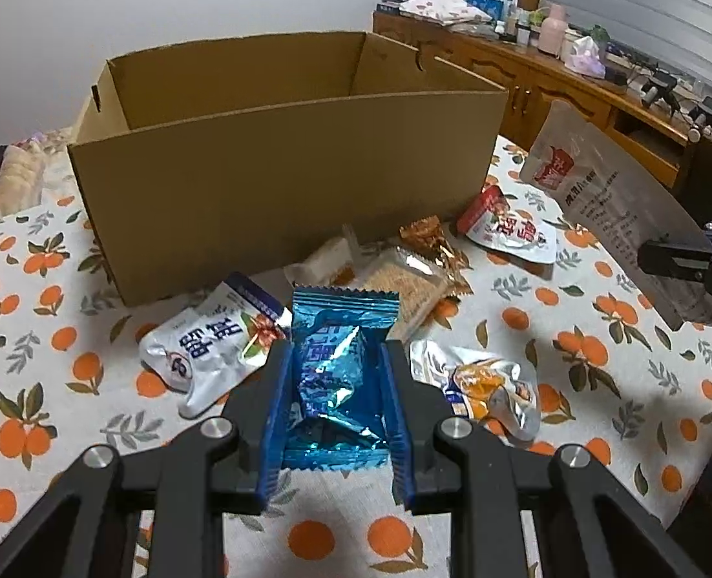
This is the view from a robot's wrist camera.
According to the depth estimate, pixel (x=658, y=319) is 27.4 centimetres from the camera.
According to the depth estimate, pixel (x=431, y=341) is 24.5 centimetres from the camera.
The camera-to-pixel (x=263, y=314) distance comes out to 23.2 centimetres.
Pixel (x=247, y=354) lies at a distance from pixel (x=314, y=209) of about 10.4 centimetres.
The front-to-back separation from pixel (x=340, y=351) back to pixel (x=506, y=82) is 126.4 centimetres.
